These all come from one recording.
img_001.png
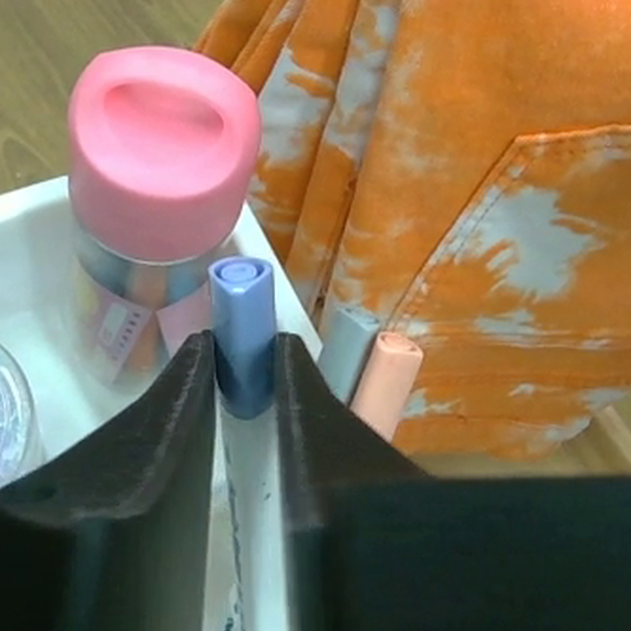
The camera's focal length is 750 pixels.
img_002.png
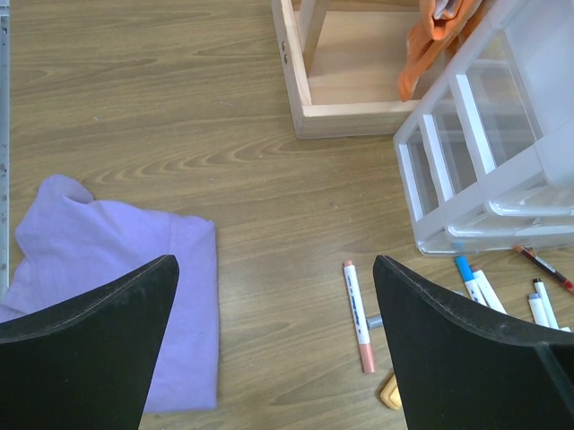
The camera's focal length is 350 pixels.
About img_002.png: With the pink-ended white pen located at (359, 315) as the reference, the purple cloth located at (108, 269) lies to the left in the picture.
